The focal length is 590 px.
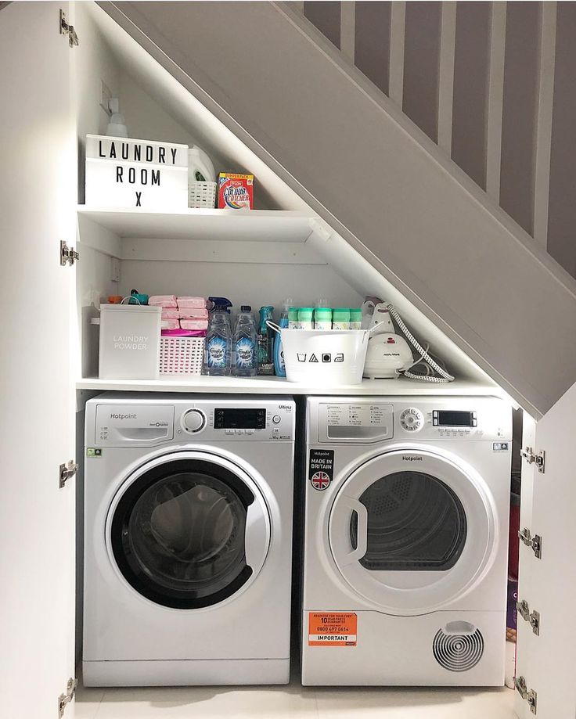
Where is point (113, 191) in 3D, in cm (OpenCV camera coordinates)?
(-60, -58, 204)

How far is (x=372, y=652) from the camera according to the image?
6.64 feet

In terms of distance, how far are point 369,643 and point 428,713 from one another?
27 centimetres

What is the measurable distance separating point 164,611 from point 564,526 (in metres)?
1.43

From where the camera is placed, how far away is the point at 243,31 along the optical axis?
90cm

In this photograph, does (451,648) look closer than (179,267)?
Yes

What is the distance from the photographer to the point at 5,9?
113 centimetres

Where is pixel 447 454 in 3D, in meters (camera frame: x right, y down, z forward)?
(0.54, 0.32, 2.00)

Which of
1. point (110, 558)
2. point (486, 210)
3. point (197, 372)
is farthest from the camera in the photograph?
point (197, 372)

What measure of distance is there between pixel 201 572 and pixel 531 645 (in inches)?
47.5

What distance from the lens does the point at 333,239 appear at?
2.07m

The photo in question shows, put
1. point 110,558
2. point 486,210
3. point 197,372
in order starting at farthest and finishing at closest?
point 197,372, point 110,558, point 486,210

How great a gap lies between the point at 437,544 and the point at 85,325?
4.72 ft

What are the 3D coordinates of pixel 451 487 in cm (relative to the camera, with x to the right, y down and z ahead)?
(55, 43, 200)

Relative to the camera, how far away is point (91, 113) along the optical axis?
2.15 metres

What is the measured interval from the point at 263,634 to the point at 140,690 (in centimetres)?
45

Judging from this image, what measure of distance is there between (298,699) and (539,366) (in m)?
1.55

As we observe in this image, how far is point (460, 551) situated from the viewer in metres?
2.01

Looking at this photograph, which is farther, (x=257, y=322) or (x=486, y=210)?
(x=257, y=322)

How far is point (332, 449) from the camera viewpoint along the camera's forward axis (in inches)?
78.5

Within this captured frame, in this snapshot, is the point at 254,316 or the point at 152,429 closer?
the point at 152,429

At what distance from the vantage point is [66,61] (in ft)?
5.17

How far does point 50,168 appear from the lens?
4.81 feet
